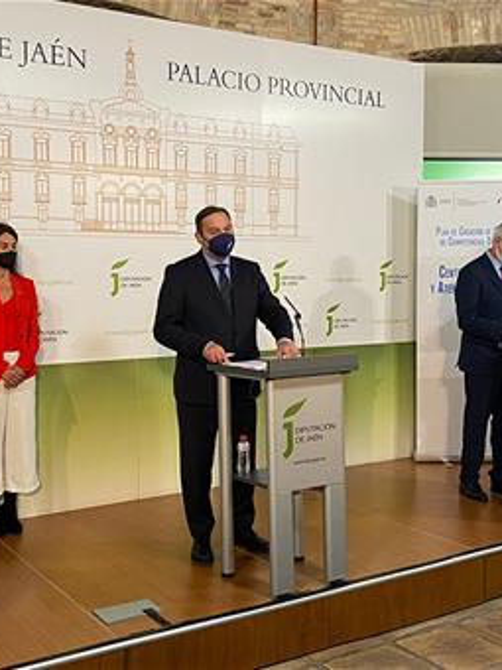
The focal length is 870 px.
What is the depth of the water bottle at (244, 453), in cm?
373.2
